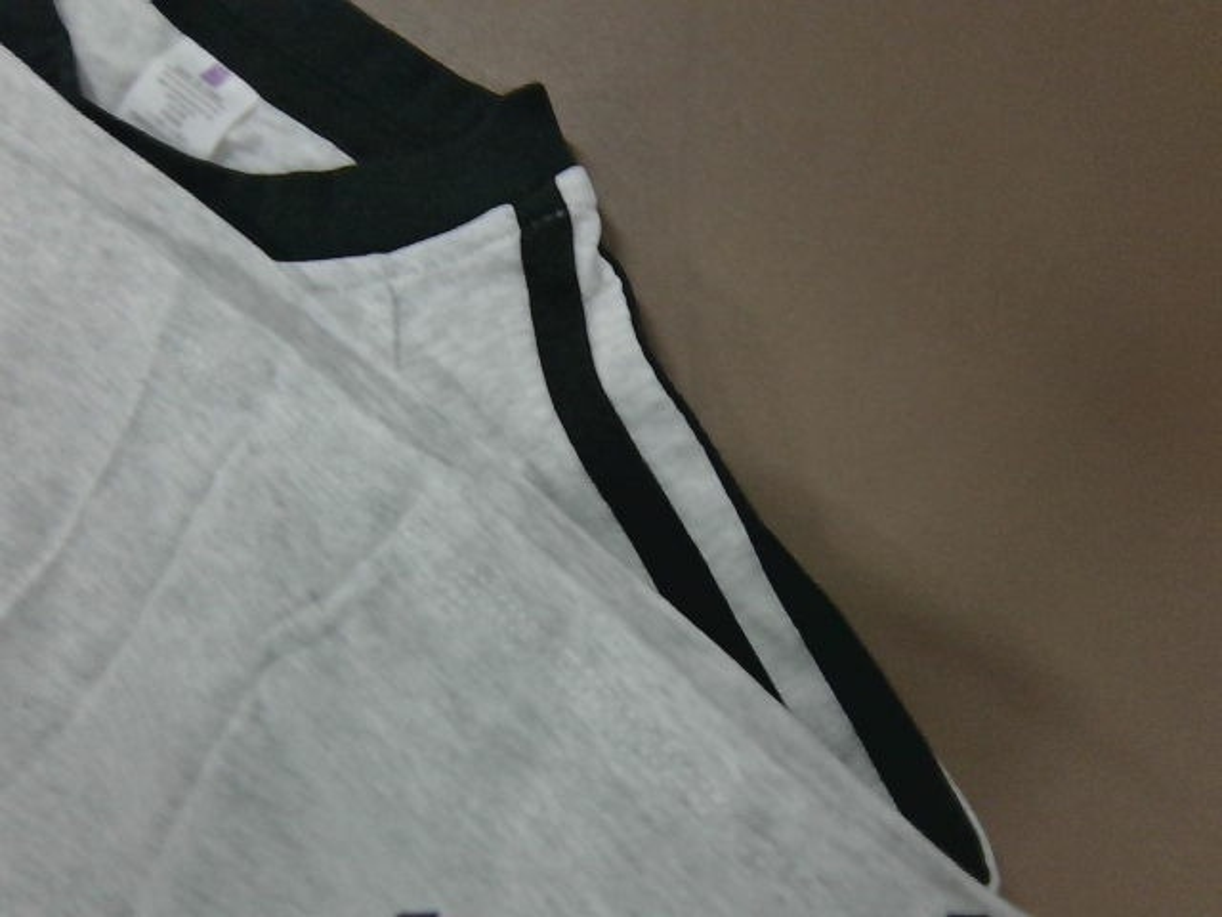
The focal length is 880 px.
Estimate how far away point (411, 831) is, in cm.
18.0
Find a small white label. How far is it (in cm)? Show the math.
Position in the image: (184, 100)
Opposite edges: (159, 136), (218, 64)
Size in pixels = √((218 - 159)² + (136 - 64)²) = 93 px
Real size ≈ 2.2 cm
Depth = focal length × real size / size in pixels = 880 × 2.2 / 93 = 20.8 cm
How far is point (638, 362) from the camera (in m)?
0.184
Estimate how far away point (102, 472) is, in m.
0.198
